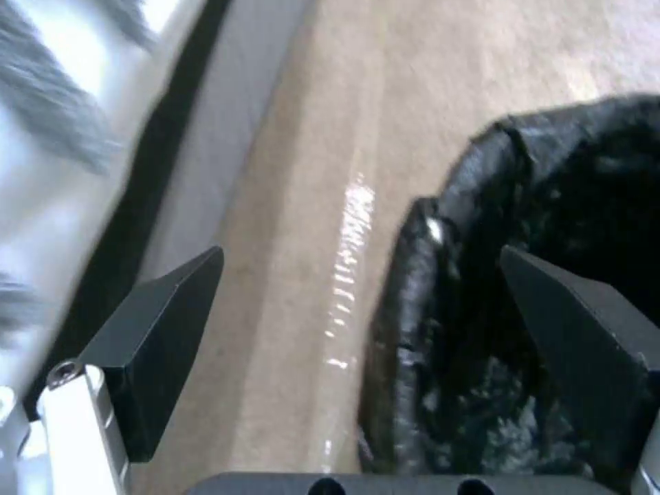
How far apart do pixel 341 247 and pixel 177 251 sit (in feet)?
0.718

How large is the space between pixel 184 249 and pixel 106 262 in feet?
0.667

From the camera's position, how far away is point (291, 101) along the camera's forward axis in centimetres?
61.2

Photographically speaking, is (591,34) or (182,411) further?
(591,34)

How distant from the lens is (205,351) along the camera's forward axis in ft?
1.487

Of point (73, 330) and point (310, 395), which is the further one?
point (310, 395)

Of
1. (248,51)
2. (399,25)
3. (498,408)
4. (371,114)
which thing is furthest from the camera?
(399,25)

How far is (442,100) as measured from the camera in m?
0.568

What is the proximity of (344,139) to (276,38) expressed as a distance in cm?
18.3

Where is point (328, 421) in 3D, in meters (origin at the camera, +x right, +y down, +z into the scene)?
(-0.003, 0.155, 0.407)

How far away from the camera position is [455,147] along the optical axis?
20.91 inches

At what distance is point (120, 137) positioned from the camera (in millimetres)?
176

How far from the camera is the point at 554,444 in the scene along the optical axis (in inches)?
14.11

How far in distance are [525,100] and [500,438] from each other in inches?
16.07

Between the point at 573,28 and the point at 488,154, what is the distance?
0.593 meters

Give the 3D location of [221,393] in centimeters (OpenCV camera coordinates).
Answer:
(-14.2, 13.7, 43.1)

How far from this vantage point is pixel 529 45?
0.597 meters

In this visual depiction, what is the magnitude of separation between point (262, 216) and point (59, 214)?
0.381 metres

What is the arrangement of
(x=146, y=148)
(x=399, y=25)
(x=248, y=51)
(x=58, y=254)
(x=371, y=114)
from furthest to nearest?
(x=399, y=25), (x=371, y=114), (x=248, y=51), (x=146, y=148), (x=58, y=254)

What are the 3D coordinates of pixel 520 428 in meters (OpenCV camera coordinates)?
(0.210, 0.149, 0.372)

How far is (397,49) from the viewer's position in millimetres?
628

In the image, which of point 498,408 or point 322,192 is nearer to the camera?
point 498,408

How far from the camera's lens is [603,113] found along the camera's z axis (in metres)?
0.207
